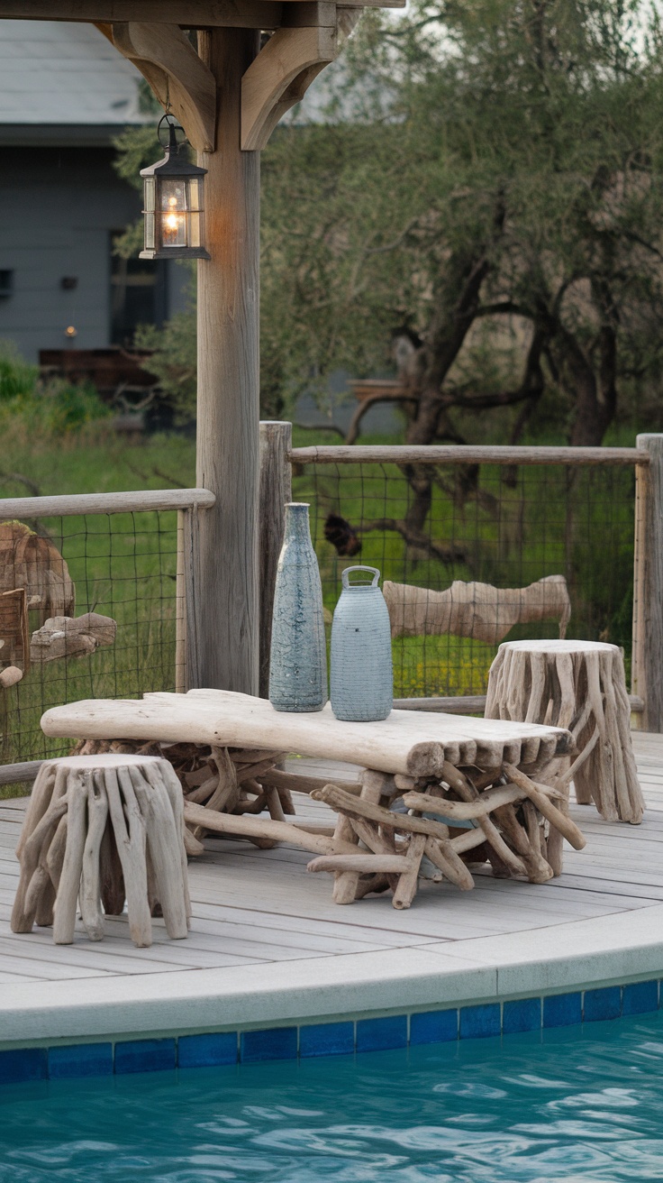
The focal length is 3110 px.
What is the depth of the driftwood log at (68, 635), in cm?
1114.1
